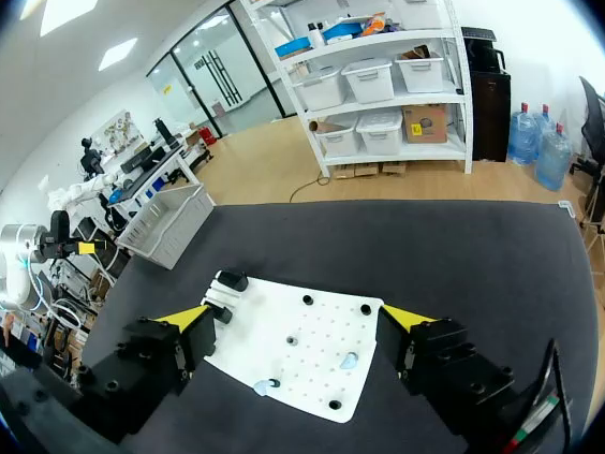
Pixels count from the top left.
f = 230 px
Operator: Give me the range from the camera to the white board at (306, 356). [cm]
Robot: 24.3 cm
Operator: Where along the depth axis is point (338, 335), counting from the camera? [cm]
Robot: 24.9 cm
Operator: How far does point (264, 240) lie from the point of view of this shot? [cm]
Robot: 42.5 cm
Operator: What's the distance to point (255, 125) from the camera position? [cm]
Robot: 378.6 cm
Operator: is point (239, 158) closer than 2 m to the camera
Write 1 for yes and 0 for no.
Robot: 0
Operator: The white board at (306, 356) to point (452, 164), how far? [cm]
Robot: 173.0 cm
